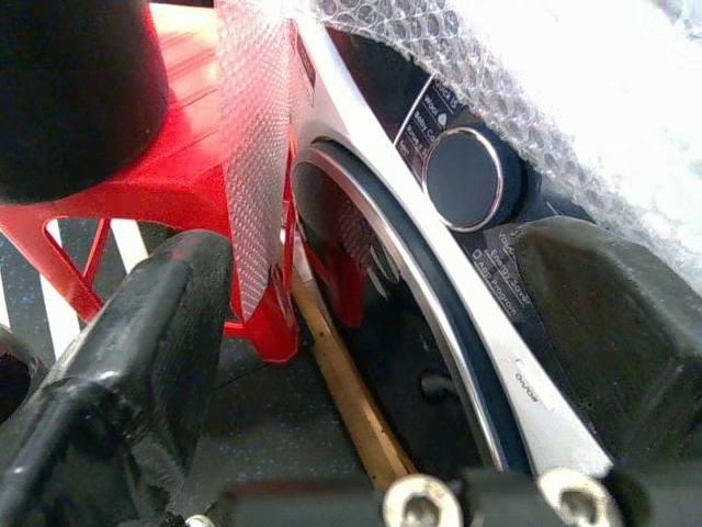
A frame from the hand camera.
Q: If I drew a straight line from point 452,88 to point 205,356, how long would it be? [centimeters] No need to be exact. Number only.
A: 14
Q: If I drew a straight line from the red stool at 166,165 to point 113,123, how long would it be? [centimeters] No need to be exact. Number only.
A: 5
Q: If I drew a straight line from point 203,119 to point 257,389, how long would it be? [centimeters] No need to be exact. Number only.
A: 44
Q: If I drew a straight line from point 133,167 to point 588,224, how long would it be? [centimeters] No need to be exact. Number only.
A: 37
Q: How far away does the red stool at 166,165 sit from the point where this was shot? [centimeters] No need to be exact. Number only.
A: 37
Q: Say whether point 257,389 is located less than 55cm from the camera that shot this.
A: No.
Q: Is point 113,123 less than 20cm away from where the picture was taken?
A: No.
